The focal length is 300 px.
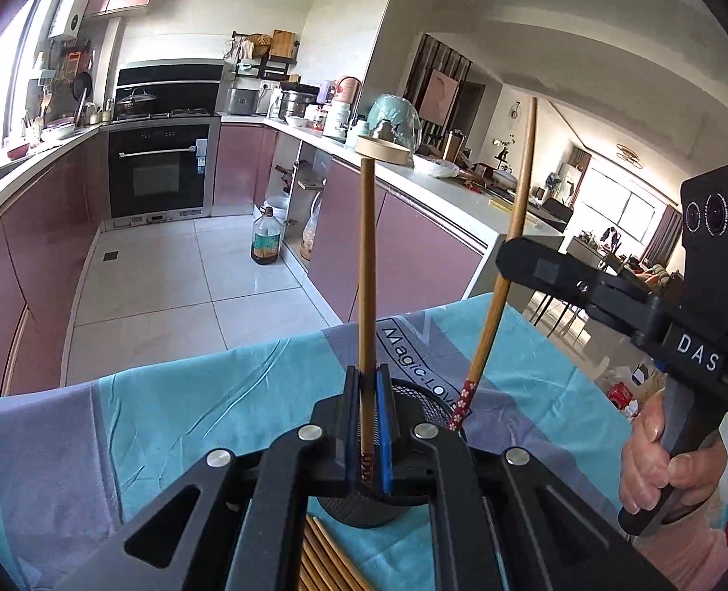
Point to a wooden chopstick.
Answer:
(366, 277)

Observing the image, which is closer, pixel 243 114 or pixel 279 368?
pixel 279 368

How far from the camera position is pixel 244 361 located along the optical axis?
30.0 centimetres

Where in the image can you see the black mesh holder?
(362, 511)

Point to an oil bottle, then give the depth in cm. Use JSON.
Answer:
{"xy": [266, 240], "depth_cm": 170.0}

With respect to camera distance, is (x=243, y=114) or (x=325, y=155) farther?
(x=243, y=114)

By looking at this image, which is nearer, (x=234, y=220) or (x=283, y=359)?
(x=283, y=359)

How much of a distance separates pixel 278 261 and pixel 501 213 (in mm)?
1367

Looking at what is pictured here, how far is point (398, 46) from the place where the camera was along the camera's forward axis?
132.3 centimetres

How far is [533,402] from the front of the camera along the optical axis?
14.21 inches

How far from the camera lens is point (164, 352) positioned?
107.1 cm

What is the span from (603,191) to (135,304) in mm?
7073

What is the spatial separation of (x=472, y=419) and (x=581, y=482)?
195 millimetres

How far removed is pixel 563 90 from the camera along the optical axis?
258.3cm

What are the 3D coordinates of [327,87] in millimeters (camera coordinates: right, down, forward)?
(-232, -1320, 1538)

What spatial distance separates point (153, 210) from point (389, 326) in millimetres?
2234

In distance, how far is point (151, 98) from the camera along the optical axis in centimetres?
138.0

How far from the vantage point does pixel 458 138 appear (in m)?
1.143

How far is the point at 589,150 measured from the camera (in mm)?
4302

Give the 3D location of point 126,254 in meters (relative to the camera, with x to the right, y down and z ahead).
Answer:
(-1.552, -0.269, 1.465)
